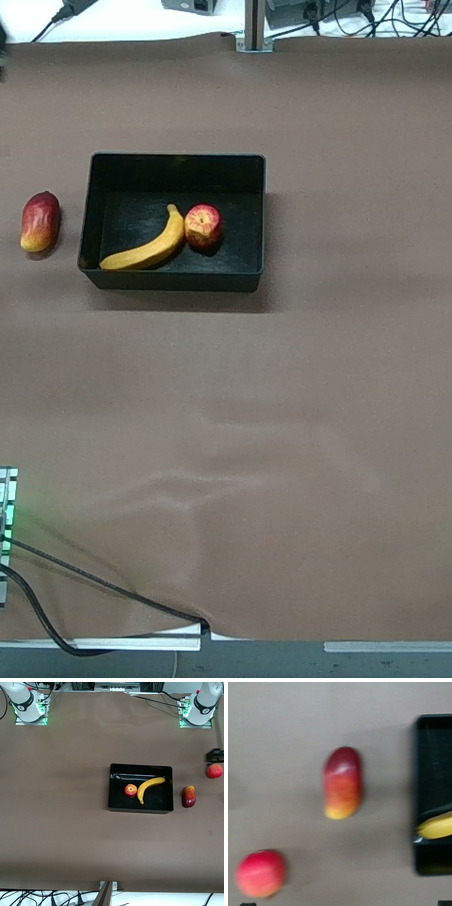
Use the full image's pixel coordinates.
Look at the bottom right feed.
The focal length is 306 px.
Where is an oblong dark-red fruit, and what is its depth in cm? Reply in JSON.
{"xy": [343, 782], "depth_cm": 47.1}
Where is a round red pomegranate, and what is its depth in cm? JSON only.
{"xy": [260, 873], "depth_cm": 50.2}
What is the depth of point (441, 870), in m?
0.477
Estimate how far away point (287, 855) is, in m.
0.558
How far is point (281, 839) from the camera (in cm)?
55.0
